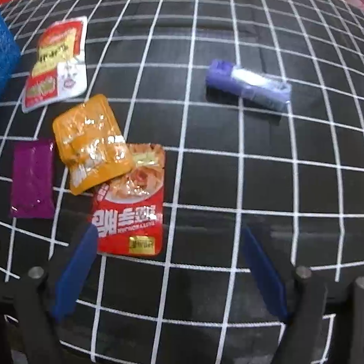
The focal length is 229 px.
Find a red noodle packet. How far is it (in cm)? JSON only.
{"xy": [130, 206], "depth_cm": 17.5}
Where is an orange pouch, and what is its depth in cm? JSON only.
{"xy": [90, 142], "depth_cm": 19.3}
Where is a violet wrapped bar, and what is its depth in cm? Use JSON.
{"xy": [248, 85], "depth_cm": 18.6}
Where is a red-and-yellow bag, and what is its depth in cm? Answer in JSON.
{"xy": [56, 61], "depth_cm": 22.4}
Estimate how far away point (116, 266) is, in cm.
16.5
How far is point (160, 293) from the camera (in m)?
0.156
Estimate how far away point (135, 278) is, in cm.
16.1
